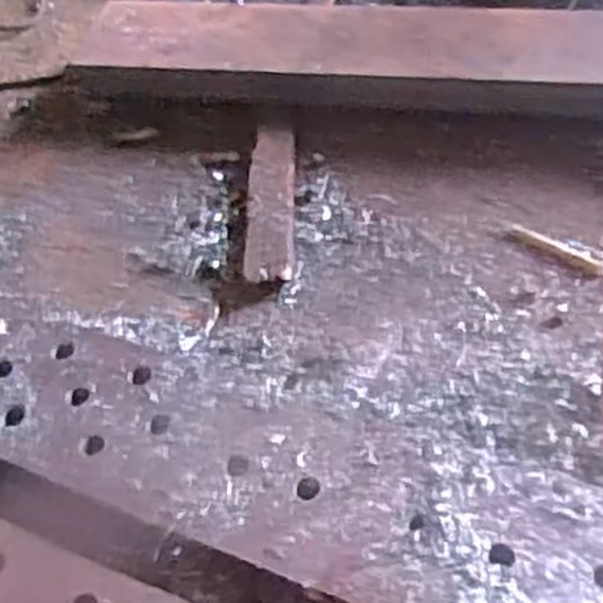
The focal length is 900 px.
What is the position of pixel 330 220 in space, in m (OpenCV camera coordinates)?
(0.043, -0.118, 1.291)

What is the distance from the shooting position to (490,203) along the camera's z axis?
50.94 inches

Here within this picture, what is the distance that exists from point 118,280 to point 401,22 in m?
0.613

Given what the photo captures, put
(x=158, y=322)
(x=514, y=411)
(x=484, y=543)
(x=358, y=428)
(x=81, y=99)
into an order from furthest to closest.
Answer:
(x=81, y=99)
(x=158, y=322)
(x=514, y=411)
(x=358, y=428)
(x=484, y=543)

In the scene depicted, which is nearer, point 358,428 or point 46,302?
point 358,428

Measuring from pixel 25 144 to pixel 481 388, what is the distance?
84.9 centimetres

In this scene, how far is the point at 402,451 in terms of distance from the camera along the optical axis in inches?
36.64

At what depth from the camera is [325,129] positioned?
1.416m

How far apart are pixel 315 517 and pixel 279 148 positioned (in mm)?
672

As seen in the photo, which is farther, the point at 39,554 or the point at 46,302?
the point at 46,302

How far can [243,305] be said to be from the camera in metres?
1.207

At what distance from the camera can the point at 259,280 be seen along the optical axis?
1.191 m

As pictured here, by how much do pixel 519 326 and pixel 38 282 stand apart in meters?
0.660

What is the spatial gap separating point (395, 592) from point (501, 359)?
14.74 inches

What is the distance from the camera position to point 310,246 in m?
1.269

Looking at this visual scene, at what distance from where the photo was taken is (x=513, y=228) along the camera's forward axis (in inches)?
49.18

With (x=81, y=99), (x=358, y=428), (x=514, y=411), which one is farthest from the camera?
(x=81, y=99)

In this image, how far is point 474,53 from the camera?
4.648 ft

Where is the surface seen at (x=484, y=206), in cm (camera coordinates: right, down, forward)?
(26.6, -13.9, 129.2)

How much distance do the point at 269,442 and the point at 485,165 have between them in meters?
0.619

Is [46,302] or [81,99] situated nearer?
[46,302]

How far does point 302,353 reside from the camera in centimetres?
113.5

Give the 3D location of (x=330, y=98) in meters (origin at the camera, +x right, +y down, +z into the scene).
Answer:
(0.047, -0.328, 1.428)
